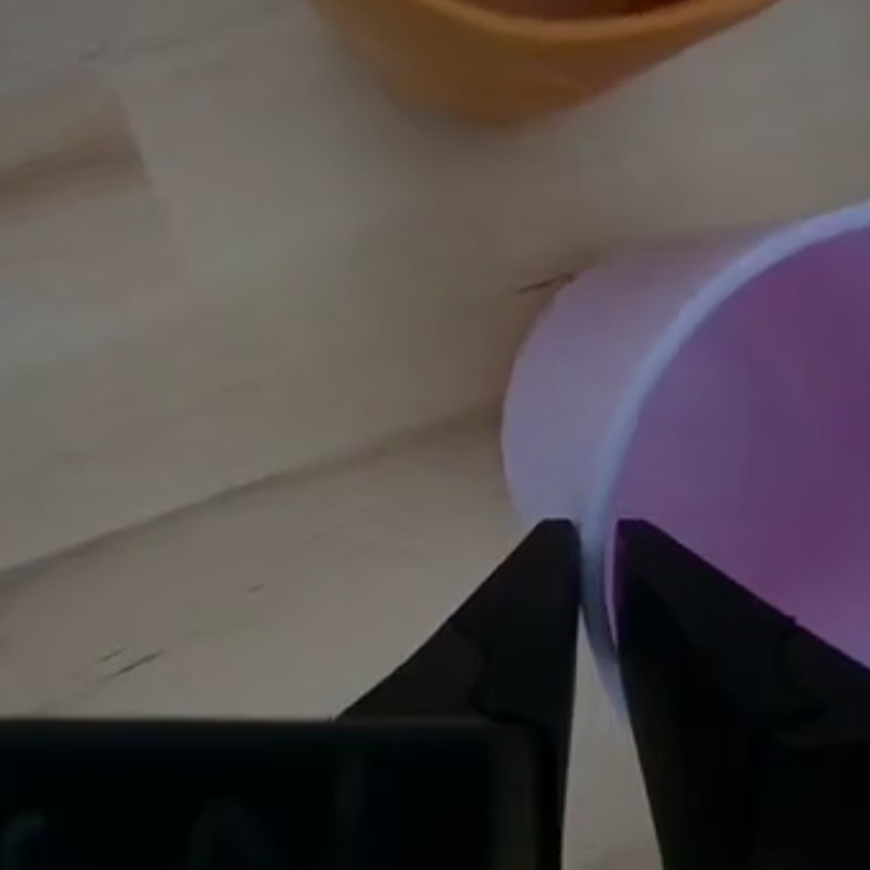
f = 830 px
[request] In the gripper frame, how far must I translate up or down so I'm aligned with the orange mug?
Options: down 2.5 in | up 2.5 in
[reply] up 2.5 in
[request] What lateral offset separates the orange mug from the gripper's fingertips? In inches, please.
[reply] Left 0.5 in
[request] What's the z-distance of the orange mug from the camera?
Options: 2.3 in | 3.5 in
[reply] 3.5 in
